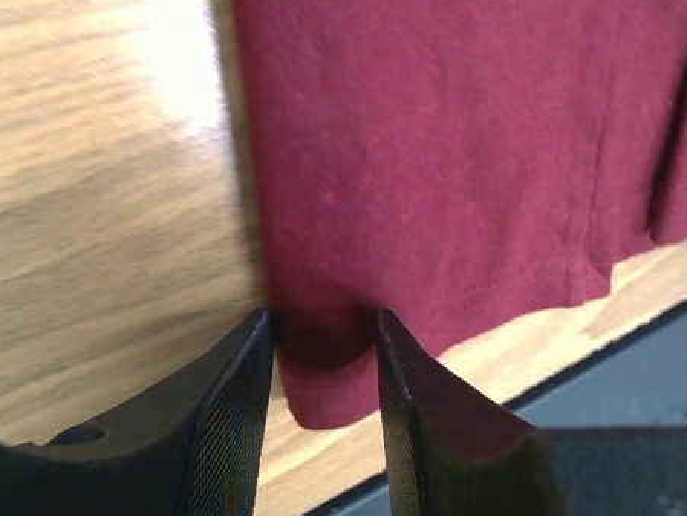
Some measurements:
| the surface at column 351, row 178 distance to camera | 0.138 meters |
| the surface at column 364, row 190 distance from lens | 0.141 meters |
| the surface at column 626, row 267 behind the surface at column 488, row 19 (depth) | 0.085 meters |
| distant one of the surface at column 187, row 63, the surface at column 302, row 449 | the surface at column 302, row 449 |
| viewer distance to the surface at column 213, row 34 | 0.113 meters |
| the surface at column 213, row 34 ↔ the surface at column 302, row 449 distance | 0.123 meters |
